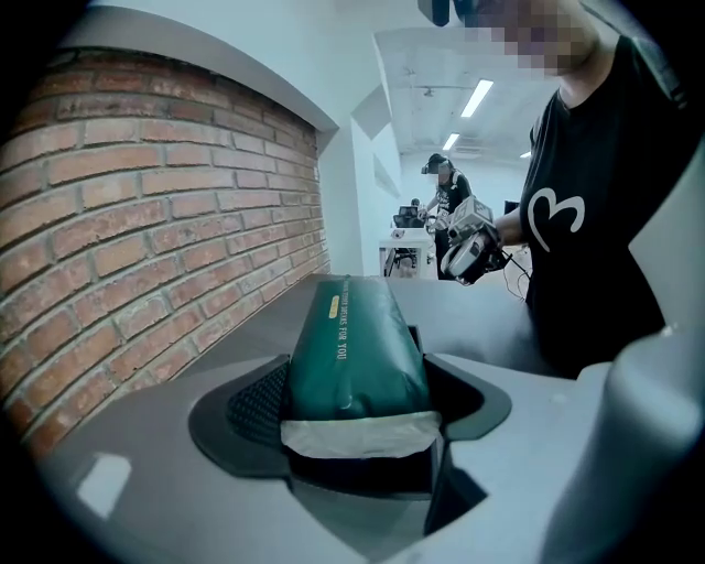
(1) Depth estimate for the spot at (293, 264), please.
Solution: Estimated at 63.0 centimetres.
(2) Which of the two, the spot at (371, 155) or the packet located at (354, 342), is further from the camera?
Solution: The spot at (371, 155) is further away.
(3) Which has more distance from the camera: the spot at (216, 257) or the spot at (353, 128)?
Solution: The spot at (353, 128) is further away.
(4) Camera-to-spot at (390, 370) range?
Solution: It's roughly 8.3 centimetres from the lens.
